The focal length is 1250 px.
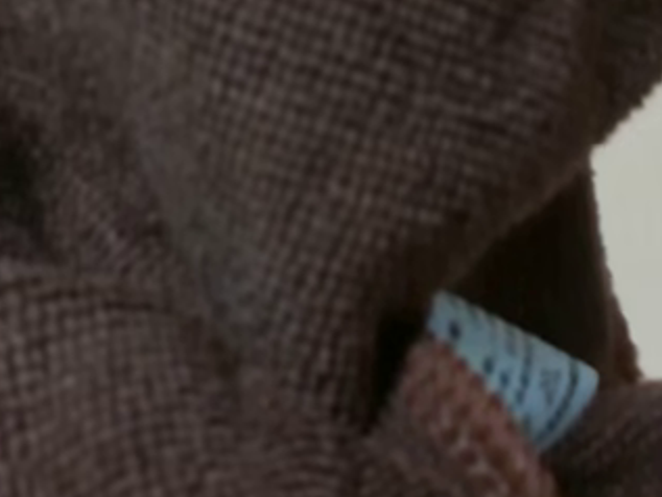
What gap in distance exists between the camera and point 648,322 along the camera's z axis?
280 mm

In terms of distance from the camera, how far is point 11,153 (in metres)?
0.09

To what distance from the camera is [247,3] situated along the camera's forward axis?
0.257 feet

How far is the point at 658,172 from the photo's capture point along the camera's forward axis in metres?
0.28

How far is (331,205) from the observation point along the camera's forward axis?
81 mm

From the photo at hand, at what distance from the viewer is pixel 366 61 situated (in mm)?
79

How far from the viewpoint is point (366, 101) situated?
7.9cm

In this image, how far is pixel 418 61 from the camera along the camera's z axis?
0.08 metres

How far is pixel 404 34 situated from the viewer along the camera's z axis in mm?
79
